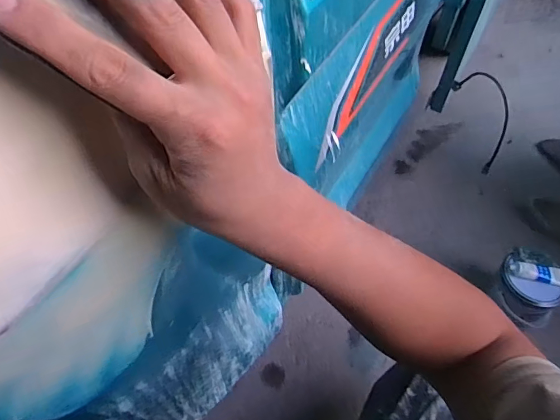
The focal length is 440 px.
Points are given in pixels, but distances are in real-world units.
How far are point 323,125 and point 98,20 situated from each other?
417mm

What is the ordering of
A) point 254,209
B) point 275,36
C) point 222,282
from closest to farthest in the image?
point 254,209 → point 275,36 → point 222,282

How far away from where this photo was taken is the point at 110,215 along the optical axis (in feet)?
0.942

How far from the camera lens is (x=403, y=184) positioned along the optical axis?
57.03 inches

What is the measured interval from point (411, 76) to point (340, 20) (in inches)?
25.30

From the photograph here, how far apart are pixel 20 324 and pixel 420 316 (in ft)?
0.915

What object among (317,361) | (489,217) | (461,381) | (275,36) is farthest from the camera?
(489,217)

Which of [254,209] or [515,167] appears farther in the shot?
[515,167]

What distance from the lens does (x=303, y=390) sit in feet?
3.443

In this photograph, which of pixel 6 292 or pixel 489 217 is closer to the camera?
pixel 6 292

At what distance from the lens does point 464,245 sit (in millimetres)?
1299

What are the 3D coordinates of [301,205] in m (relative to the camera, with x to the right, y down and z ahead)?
(0.014, -0.003, 0.285)

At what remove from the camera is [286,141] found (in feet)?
1.731

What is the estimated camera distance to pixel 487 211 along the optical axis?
142.5 centimetres

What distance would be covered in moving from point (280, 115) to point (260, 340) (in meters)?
0.381

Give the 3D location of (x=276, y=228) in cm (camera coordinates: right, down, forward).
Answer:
(-0.2, 1.1, 26.9)

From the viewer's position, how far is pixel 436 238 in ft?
4.477

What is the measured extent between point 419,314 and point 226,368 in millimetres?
363

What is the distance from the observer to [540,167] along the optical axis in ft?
5.095

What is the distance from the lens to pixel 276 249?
10.75 inches

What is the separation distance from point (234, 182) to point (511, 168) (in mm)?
1549

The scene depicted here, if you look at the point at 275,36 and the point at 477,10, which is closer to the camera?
the point at 275,36

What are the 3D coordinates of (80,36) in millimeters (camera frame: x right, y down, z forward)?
(-77, -68, 177)
